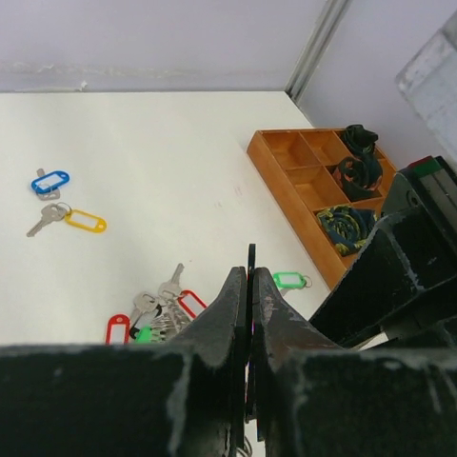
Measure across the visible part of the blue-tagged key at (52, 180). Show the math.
Real size ≈ 4.6 cm
Edge pixels: (34, 190), (67, 173)
Size in pixels = √((67 − 34)² + (190 − 173)²) = 37 px
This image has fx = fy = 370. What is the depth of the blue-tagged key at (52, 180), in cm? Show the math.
Depth = focal length × real size ÷ size in pixels = 370 × 4.6 ÷ 37 = 46.0 cm
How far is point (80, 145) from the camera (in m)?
0.52
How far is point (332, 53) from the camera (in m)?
0.78
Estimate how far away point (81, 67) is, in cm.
58.2
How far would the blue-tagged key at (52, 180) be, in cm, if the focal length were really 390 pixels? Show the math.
Depth = focal length × real size ÷ size in pixels = 390 × 4.6 ÷ 37 = 48.5 cm
